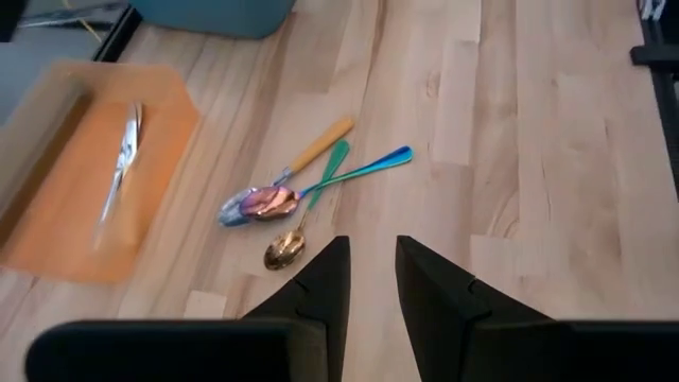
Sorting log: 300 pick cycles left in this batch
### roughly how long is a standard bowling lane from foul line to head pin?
It's about 60 feet, or roughly 18.3 metres.

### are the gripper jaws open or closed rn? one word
open

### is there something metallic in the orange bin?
yes, a silver item

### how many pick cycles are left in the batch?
There are 300 pick cycles left.

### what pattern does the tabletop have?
wood grain in plank strips

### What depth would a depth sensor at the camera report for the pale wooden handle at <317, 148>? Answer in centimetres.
40.6

